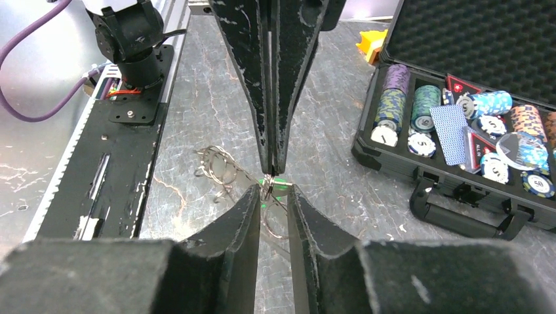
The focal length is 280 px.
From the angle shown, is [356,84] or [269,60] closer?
[269,60]

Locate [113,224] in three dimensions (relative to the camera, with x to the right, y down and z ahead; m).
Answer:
(-0.210, 0.086, 0.361)

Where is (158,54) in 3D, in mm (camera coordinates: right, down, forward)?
(-221, -194, 527)

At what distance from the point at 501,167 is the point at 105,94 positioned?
62.0 centimetres

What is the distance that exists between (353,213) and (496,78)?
0.36 m

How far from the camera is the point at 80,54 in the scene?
0.53 meters

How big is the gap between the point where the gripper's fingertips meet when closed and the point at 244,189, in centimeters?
25.9

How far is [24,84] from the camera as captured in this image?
18.80 inches

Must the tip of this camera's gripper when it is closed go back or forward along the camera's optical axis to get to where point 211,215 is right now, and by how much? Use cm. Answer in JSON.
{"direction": "forward", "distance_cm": 22.9}

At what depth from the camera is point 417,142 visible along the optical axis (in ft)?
1.32

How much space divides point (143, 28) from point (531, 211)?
56.8cm

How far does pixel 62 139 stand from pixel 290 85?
1.488ft

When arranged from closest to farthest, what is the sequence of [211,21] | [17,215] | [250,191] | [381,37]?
[250,191] < [17,215] < [381,37] < [211,21]

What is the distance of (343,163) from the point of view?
439 mm

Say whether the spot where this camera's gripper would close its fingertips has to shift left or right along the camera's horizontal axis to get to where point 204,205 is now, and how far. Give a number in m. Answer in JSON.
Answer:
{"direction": "left", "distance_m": 0.096}

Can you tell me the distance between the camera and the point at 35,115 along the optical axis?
44.5cm

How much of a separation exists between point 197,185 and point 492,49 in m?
0.55

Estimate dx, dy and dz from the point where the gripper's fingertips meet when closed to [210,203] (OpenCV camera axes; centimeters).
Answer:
(-8.9, 4.6, 23.8)

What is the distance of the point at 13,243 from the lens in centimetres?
33.9

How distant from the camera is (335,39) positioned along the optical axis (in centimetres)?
61.5

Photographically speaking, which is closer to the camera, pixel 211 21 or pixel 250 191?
pixel 250 191

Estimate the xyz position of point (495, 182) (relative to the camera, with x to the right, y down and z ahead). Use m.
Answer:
(0.289, 0.033, 0.371)

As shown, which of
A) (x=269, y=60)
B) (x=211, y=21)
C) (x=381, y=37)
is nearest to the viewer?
(x=269, y=60)

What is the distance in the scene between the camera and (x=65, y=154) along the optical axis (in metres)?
0.41

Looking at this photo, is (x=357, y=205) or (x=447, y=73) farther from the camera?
(x=447, y=73)

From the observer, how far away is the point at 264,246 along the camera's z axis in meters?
0.35

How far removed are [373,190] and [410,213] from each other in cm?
5.9
